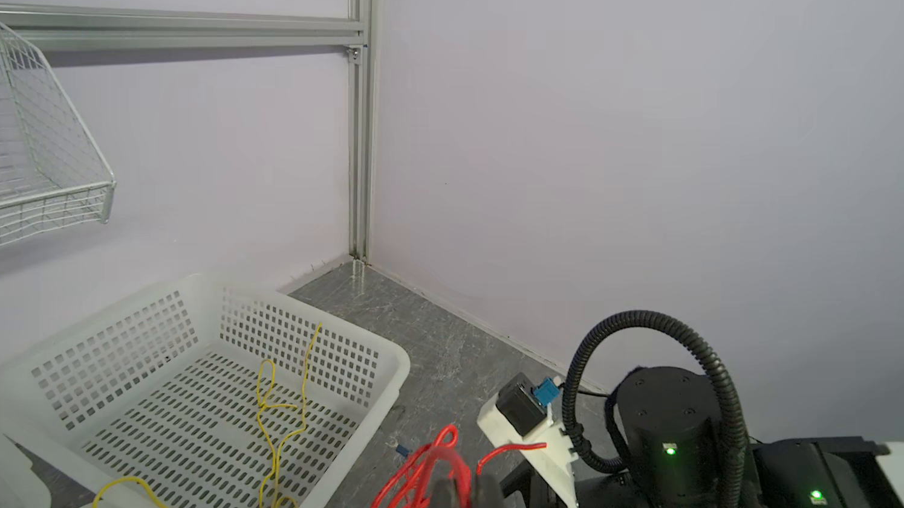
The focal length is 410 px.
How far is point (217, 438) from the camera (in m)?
0.477
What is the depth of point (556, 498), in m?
0.300
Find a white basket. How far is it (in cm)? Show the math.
Location: (129, 395)
Edge pixels: (116, 502), (248, 288)
Size in the image = sqrt((248 - 116)**2 + (502 - 288)**2) = 251 px
Real size ~ 28.1 cm
Distance = focal length * real size / size in the image = 410 * 28.1 / 251 = 45.9 cm
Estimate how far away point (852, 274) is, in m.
0.480
